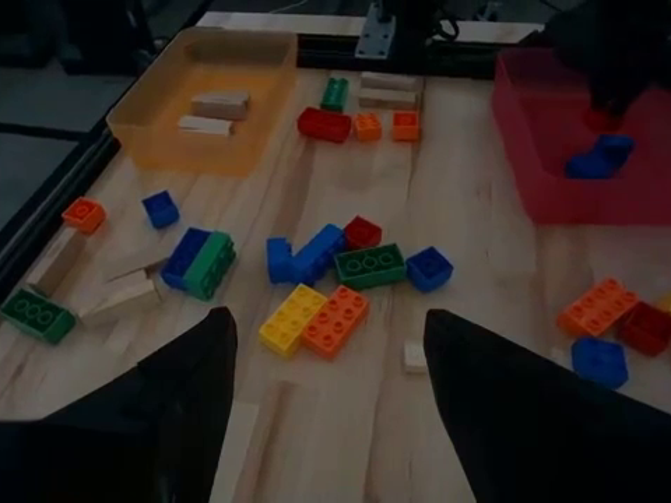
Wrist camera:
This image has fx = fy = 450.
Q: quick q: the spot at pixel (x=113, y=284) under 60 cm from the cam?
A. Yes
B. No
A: A
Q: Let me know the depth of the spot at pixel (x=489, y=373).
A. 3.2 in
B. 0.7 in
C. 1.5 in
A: A
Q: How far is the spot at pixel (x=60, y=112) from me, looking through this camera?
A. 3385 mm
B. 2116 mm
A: B
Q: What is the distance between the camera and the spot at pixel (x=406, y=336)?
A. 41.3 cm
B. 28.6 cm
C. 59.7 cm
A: A
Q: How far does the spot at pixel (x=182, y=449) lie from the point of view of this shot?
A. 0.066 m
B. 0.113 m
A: A
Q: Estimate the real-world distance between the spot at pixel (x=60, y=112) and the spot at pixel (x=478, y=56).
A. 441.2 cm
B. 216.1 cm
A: B
